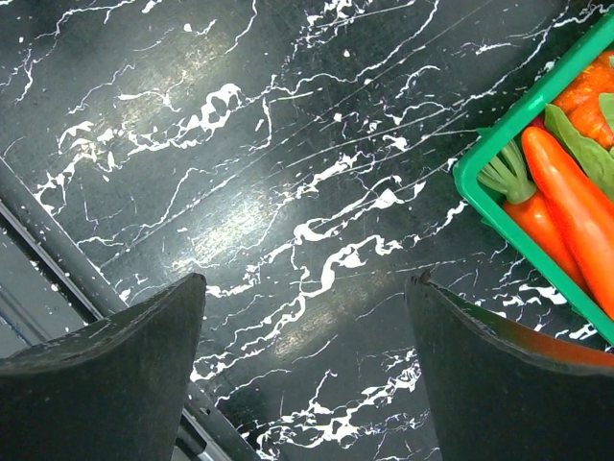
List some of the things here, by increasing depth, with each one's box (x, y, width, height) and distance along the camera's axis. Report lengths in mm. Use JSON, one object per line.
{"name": "green plastic basket", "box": [454, 12, 160, 332], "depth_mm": 237}
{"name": "green leaf", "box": [545, 104, 69, 97], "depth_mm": 251}
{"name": "orange pumpkin", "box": [553, 51, 61, 99], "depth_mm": 252}
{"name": "orange carrot", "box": [522, 127, 92, 192], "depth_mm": 256}
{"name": "orange carrot", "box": [478, 140, 111, 153], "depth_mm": 288}

